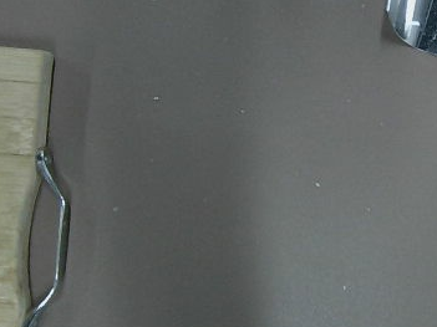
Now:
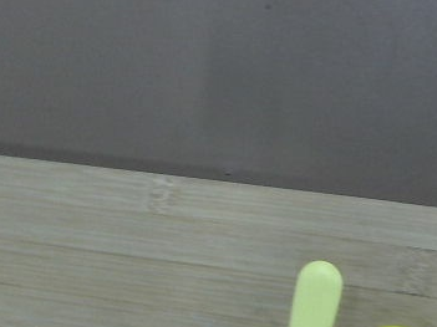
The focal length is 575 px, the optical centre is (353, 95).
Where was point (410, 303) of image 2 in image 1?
out of view
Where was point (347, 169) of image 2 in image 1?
out of view
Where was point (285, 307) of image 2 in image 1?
out of view
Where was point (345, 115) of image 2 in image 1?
out of view
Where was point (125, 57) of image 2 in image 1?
out of view
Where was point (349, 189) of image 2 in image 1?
out of view
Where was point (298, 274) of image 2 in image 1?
out of view
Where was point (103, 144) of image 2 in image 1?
out of view
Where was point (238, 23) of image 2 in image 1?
out of view
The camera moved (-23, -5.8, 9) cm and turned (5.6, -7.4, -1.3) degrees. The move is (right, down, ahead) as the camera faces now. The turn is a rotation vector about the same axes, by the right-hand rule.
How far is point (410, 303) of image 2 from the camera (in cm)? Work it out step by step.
Match in image 1: out of view, so can't triangulate
Depth by eye ≈ 28.3 cm
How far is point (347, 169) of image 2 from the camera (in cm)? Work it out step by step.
Match in image 1: out of view, so can't triangulate
Depth by eye ≈ 31.1 cm
